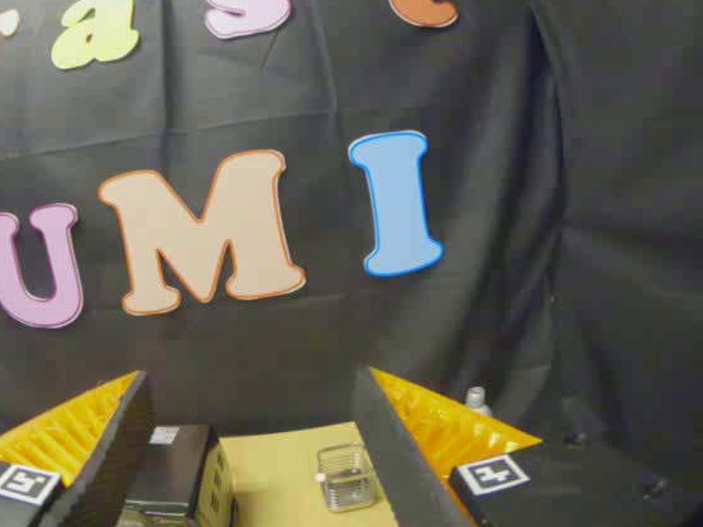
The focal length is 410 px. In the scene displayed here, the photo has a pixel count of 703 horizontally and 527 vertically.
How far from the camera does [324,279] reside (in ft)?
2.540

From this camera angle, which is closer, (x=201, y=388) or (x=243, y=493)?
(x=243, y=493)

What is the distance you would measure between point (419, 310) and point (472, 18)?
75.5cm

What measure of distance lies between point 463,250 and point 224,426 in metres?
0.635

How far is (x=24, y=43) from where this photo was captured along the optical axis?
0.604 m

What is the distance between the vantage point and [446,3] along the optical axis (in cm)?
76.2

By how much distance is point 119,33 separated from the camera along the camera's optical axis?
65.0 cm

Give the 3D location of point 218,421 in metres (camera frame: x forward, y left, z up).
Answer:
(0.778, 0.256, -0.387)

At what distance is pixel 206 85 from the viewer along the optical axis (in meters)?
0.691

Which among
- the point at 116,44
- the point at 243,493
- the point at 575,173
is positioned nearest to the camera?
the point at 243,493

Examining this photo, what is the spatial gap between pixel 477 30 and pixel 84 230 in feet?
3.237

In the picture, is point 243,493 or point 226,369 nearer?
point 243,493

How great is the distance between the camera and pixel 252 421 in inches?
31.20

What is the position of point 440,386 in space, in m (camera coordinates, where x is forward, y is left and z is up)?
(0.859, -0.204, -0.306)

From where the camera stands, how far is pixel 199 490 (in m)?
0.365

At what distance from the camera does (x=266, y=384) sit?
0.784 meters

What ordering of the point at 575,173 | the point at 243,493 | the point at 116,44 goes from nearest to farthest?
the point at 243,493 → the point at 116,44 → the point at 575,173

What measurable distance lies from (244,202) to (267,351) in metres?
0.330

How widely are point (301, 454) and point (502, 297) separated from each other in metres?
0.545

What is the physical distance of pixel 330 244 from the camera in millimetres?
767

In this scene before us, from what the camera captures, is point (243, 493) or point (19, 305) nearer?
point (243, 493)

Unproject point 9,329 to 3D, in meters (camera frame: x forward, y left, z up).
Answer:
(0.671, 0.725, -0.198)

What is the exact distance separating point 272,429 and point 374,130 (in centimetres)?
72.3
